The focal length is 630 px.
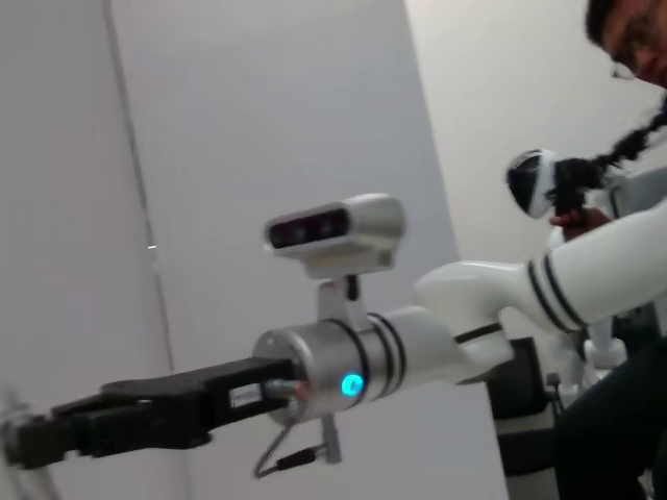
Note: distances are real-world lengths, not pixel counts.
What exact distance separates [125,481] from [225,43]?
22.06 inches

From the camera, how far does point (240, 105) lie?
0.843m

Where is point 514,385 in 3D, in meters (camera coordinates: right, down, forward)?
(0.753, 0.535, 2.557)

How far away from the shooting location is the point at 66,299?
67.8cm

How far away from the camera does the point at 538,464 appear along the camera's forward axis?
7.284ft

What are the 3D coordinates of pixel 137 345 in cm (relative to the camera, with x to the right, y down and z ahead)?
(-23.4, 11.5, 79.1)

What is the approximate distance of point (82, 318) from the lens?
2.287 feet

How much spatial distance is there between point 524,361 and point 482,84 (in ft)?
3.672

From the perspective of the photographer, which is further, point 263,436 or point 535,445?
point 535,445

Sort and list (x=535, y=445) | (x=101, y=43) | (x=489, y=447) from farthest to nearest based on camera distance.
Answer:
(x=535, y=445)
(x=101, y=43)
(x=489, y=447)

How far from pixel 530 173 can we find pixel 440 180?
4.543 feet

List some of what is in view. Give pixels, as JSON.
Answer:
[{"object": "person", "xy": [625, 63]}]

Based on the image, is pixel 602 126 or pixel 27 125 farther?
pixel 602 126

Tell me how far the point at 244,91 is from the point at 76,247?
0.979 ft

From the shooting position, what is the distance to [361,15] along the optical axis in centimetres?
81.1

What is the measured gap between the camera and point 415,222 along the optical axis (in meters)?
0.784

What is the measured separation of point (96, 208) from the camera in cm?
76.4

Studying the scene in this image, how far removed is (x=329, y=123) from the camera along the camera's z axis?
81.3 centimetres
